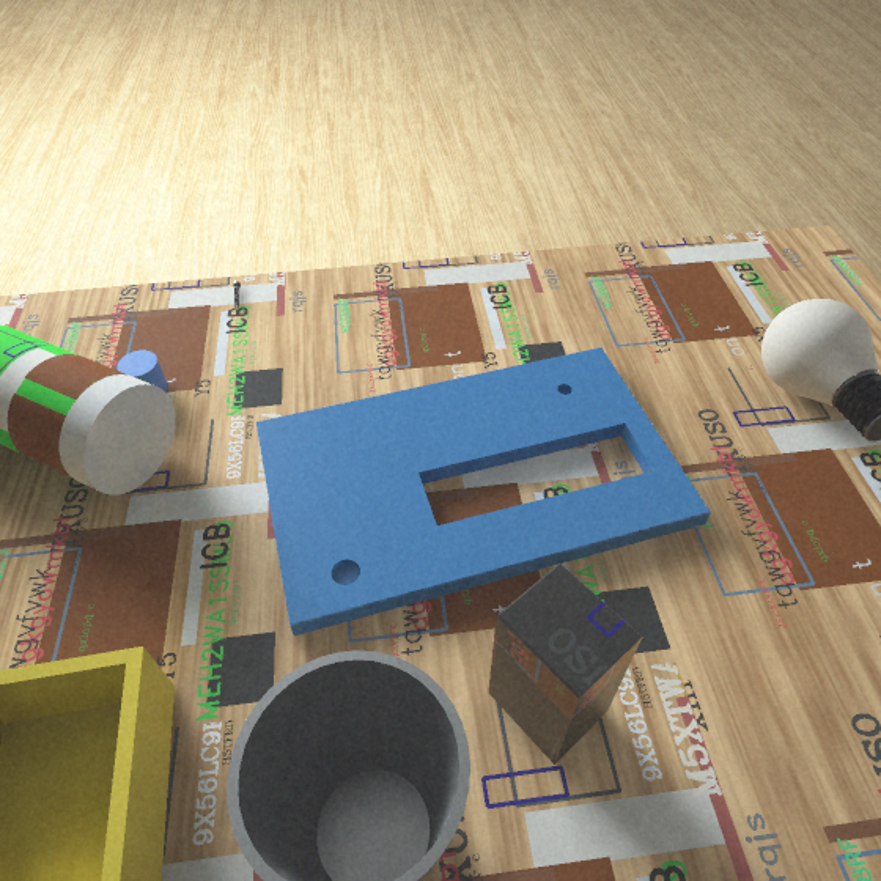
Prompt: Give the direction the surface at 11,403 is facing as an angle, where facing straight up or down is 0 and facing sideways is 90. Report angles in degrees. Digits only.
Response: 41

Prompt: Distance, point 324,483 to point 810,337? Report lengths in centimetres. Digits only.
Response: 25.4

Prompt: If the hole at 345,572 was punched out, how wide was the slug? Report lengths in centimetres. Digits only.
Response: 1.3

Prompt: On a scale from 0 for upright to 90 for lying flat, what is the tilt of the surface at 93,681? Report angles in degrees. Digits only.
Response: 0

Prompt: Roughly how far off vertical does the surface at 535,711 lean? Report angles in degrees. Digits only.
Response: 0

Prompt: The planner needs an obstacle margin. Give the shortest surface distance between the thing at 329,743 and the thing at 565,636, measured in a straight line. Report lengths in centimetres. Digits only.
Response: 3.4

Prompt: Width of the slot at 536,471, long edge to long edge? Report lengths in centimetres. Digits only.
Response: 3.3

